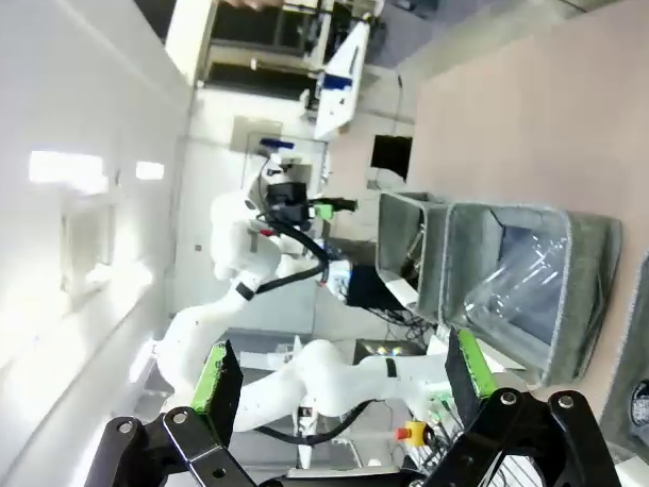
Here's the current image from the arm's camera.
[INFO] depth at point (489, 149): 68.9 centimeters
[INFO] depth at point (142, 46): 293.9 centimeters
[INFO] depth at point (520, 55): 59.1 centimeters
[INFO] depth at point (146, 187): 365.6 centimeters
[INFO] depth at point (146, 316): 392.0 centimeters
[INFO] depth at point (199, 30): 418.3 centimeters
